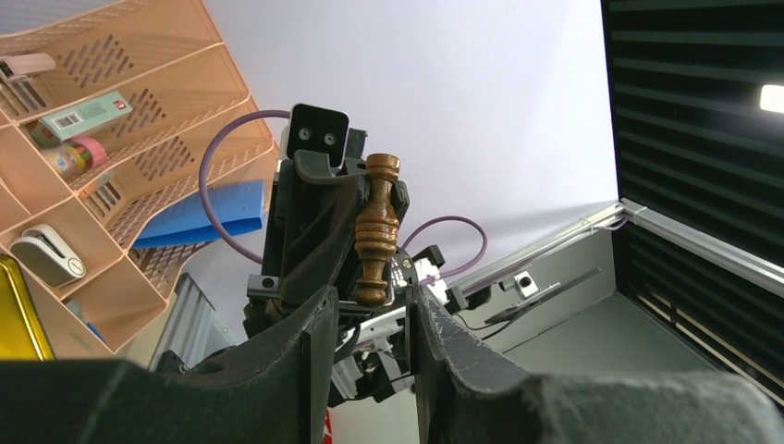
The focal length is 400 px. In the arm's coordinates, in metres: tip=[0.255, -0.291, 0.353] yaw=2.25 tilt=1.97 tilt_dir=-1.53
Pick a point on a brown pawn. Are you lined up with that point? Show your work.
Brown pawn: pixel (376, 219)
Going straight down, the gripper lands at: (377, 293)
Offset right in the picture ≈ -0.023 m
Offset up in the picture ≈ -0.007 m (measured parallel to the ground, though from here the point appears above the landing spot)
Picture right, in the arm's axes = (cos(yaw), sin(yaw)) = (cos(2.25), sin(2.25)) = (-0.628, 0.778)
Picture up, in the arm's axes = (-sin(yaw), cos(yaw)) = (-0.778, -0.628)
Move = offset right × picture right + offset up × picture up = -0.023 × (-0.628, 0.778) + (-0.007) × (-0.778, -0.628) = (0.020, -0.013) m
Goal = tip + move = (0.255, -0.291) + (0.020, -0.013) = (0.275, -0.304) m
Length of the move = √(0.020² + (-0.013)²) = 0.024 m
Lined up (within 0.02 m)? 0.024 ≥ 0.02, so no
